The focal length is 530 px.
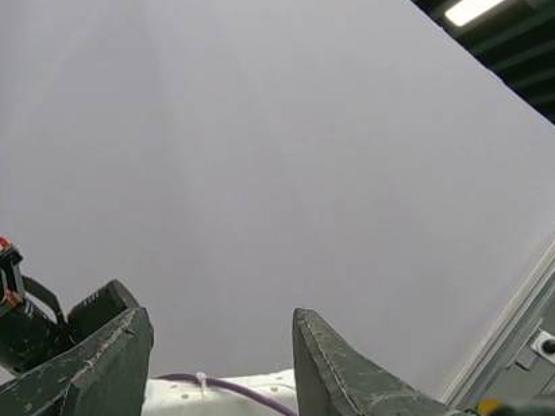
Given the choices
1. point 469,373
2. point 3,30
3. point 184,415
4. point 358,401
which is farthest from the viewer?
point 469,373

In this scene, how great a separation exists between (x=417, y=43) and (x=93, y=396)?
0.843 meters

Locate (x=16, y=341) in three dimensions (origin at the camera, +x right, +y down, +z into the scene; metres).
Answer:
(-0.212, 0.107, 0.407)

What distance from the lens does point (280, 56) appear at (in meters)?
0.808

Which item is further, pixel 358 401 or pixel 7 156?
pixel 7 156

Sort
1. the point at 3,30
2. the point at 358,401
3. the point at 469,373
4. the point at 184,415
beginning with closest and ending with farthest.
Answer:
the point at 358,401 < the point at 184,415 < the point at 3,30 < the point at 469,373

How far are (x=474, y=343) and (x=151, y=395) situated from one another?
23.41 inches

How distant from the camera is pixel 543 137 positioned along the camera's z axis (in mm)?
885

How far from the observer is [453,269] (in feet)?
2.819

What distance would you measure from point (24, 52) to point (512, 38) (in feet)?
8.593

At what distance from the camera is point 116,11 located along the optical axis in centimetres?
76.5

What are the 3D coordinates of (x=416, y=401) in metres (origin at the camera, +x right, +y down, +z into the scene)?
(0.022, 0.030, 0.081)

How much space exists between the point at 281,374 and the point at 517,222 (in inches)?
21.41

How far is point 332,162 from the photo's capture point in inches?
32.44

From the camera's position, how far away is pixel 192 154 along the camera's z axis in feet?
2.579

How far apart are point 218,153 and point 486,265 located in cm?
46.4

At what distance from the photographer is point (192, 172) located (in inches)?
30.96

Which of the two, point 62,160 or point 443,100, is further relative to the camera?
point 443,100

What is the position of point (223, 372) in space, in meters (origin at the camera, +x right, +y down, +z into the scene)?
(-0.083, 0.253, 0.796)

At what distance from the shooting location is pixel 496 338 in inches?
32.99

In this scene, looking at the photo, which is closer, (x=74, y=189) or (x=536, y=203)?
(x=74, y=189)

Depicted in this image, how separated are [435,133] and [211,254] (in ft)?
1.292

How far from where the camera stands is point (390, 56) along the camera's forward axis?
83.9 cm
